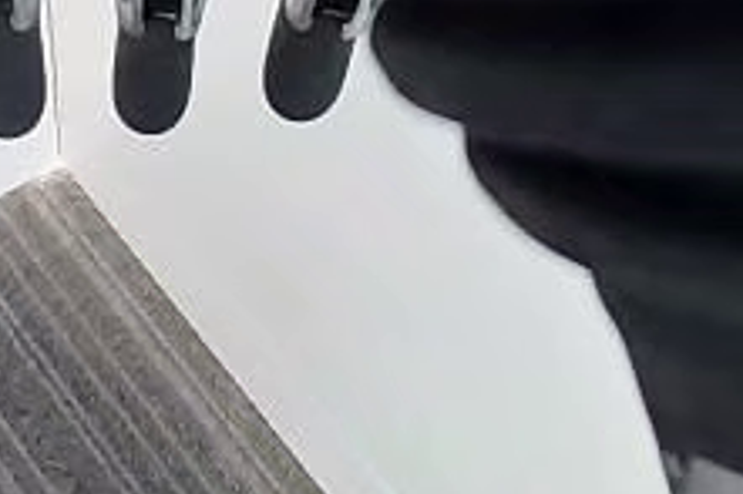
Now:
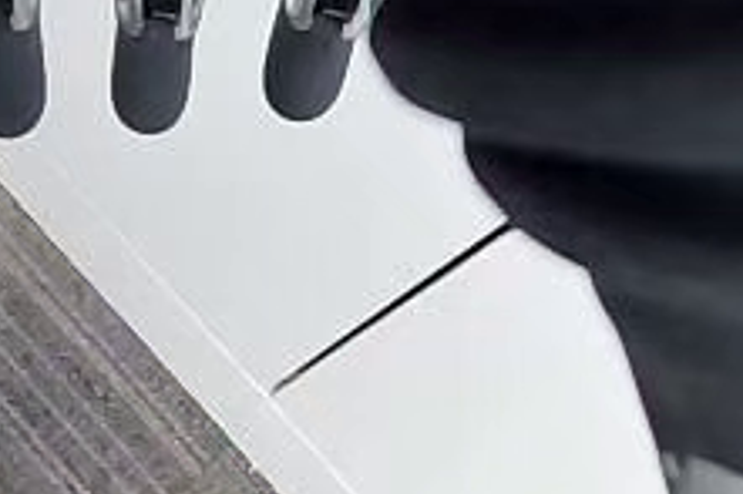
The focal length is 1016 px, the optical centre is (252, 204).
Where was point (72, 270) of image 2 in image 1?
[304, 476]
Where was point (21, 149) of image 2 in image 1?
[259, 352]
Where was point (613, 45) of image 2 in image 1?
on the gripper
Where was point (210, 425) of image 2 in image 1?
out of view
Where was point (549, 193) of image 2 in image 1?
on the gripper
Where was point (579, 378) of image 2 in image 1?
out of view
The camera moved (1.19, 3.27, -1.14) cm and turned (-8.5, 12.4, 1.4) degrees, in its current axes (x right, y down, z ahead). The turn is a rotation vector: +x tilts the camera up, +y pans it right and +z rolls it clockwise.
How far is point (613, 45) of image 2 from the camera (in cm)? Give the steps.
In image 1: it moves with the camera, so can't triangulate
Estimated depth ≈ 5.9 cm
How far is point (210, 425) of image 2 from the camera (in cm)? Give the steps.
In image 1: out of view, so can't triangulate
Estimated depth ≈ 66.0 cm
